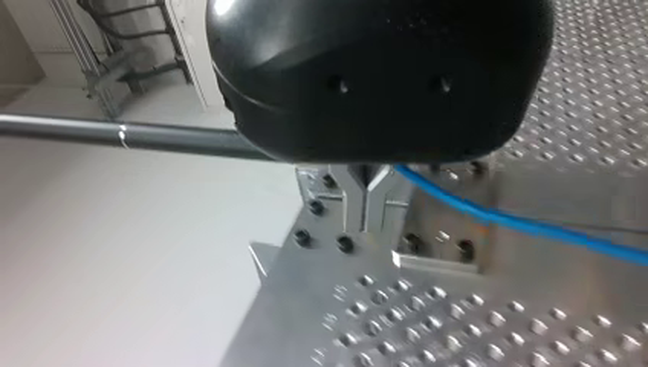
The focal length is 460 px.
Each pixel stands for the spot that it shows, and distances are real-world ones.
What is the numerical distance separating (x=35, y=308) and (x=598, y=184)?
4.582ft

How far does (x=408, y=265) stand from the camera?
0.910ft

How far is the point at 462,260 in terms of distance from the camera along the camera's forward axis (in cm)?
26.8

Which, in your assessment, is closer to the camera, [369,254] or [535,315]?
[535,315]

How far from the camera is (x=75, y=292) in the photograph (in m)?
1.284

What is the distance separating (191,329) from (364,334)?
1.021m

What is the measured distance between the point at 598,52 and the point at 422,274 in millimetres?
331

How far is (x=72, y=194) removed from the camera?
1600mm

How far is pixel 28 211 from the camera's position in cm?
156.6

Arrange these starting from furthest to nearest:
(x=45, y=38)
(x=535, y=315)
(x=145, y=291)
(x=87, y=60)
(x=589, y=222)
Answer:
(x=45, y=38)
(x=87, y=60)
(x=145, y=291)
(x=589, y=222)
(x=535, y=315)

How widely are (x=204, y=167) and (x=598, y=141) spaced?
142.2 centimetres

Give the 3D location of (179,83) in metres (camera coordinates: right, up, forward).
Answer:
(-0.686, 0.526, 2.136)

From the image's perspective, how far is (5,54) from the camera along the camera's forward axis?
7.098 feet

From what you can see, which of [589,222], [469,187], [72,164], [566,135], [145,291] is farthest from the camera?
[72,164]

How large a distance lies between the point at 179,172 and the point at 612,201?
1497 millimetres

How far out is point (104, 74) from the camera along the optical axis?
189.6 centimetres

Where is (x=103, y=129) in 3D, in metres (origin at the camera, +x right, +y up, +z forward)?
(-0.253, 0.077, 0.521)

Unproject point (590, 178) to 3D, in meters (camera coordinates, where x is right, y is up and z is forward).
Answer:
(0.176, 0.013, 0.315)

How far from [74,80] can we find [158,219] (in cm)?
128.6

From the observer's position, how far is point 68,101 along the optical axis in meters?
2.140

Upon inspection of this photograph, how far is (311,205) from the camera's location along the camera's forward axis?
0.328m

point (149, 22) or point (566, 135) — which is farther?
point (149, 22)
